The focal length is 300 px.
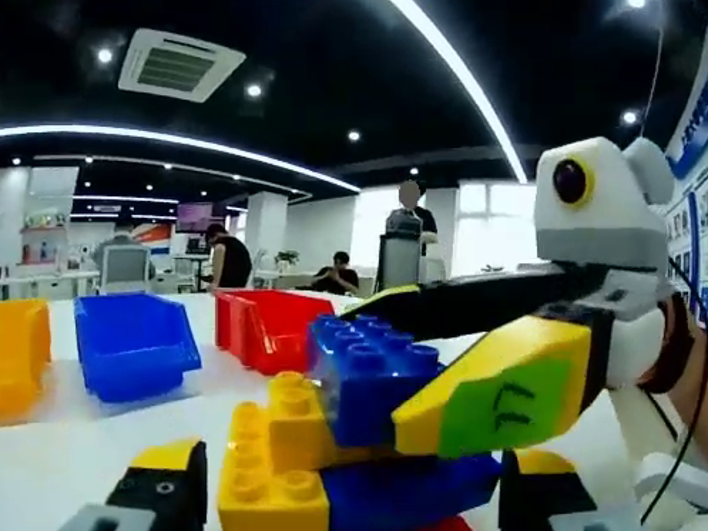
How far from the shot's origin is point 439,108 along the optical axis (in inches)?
120.62

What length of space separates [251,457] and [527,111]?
3701mm

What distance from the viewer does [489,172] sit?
181.96 inches

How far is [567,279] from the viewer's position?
0.13 metres

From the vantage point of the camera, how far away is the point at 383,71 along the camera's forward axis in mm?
2481

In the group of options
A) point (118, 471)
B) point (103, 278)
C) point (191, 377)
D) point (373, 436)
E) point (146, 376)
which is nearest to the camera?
point (373, 436)

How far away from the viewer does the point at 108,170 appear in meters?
3.80

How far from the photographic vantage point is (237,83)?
2531 millimetres

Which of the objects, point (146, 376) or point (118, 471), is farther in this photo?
point (146, 376)

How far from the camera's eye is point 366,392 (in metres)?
0.07

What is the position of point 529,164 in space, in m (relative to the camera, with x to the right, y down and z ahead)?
(2.726, -1.679, 3.976)

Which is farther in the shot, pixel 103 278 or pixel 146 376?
pixel 103 278

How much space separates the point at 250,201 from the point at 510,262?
496.4 centimetres

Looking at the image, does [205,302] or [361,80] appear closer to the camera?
[205,302]

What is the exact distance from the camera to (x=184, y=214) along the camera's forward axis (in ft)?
9.45

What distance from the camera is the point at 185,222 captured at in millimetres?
2877

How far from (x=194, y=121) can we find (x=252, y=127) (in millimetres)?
792

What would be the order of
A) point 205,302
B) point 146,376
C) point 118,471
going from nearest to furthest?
point 118,471, point 146,376, point 205,302

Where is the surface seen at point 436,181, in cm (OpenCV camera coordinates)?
(149.4, -155.6, 521.1)

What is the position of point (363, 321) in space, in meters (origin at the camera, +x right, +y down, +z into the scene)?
(0.004, 0.020, 0.109)

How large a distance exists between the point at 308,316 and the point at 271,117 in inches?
145.17

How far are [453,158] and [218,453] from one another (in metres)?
4.57

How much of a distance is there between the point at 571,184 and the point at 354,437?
0.16 m
